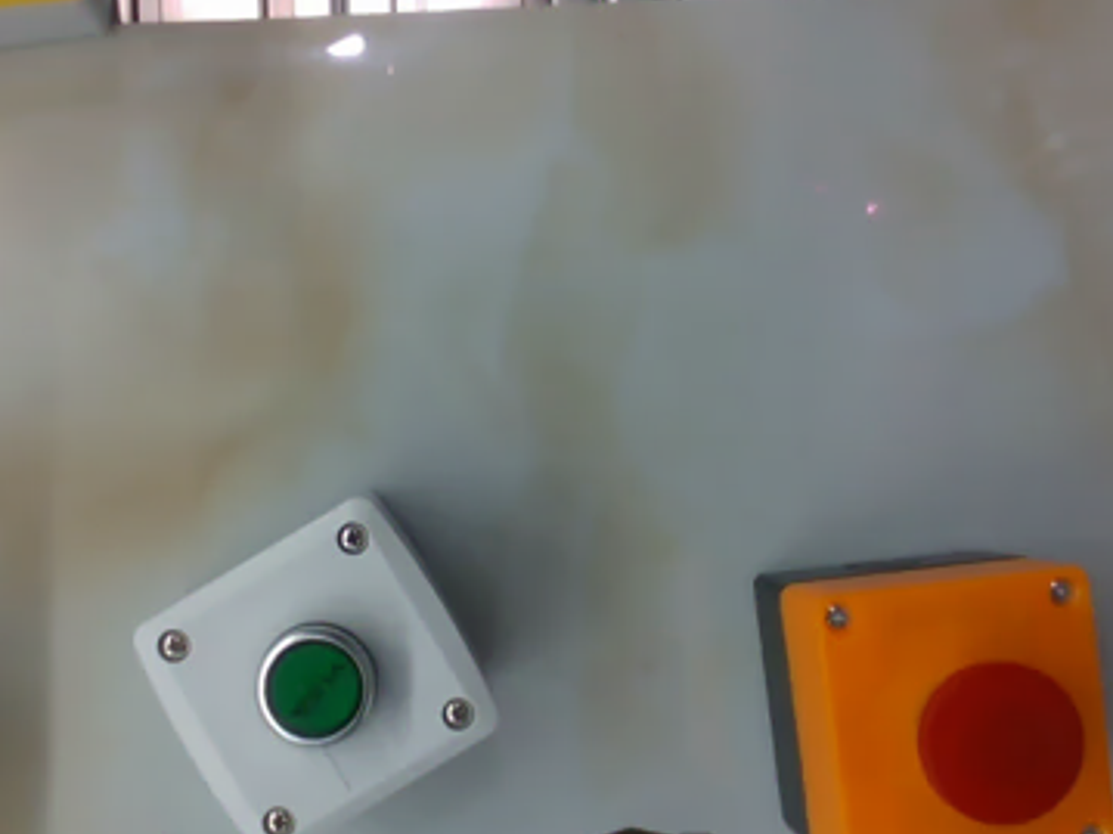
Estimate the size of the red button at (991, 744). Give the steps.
Physical size ~ 3.9 cm
Edges: (922, 744), (1083, 744)
Size in the image = 1083 - 922 = 161 px
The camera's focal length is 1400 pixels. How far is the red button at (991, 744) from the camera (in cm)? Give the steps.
Distance from the camera = focal length * physical size / size in the image = 1400 * 3.9 / 161 = 33.9 cm
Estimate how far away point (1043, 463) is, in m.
0.43
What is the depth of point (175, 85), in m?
0.42
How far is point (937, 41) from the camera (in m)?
0.43
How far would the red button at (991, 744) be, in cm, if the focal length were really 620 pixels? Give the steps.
Distance from the camera = focal length * physical size / size in the image = 620 * 3.9 / 161 = 15.0 cm
